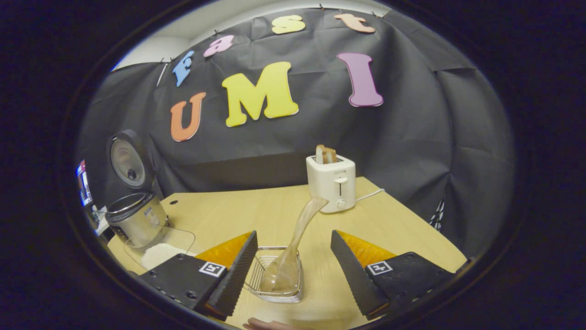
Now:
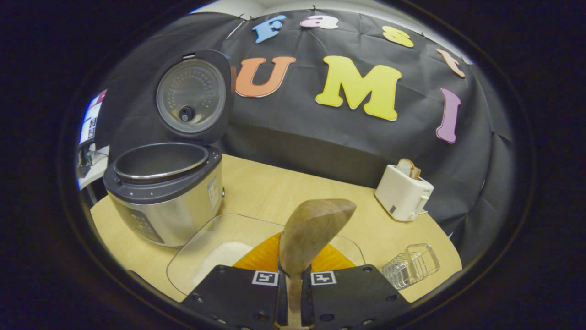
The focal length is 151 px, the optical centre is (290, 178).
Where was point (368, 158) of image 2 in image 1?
[290, 157]
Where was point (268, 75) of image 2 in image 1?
[190, 116]
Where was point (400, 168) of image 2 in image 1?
[316, 157]
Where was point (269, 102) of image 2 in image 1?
[196, 140]
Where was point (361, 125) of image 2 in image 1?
[269, 130]
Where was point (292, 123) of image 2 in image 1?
[217, 151]
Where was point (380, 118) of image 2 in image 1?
[283, 117]
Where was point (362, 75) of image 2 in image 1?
[254, 83]
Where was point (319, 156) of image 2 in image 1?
[247, 172]
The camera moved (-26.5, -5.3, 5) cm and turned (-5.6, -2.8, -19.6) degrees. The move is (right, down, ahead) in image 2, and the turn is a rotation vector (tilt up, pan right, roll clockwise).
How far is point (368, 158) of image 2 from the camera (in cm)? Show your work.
In image 1: (290, 157)
Lens distortion: too large to triangulate
Depth by eye ≈ 57.9 cm
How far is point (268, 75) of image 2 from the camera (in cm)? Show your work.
In image 1: (190, 116)
Lens distortion: too large to triangulate
Depth by eye ≈ 59.4 cm
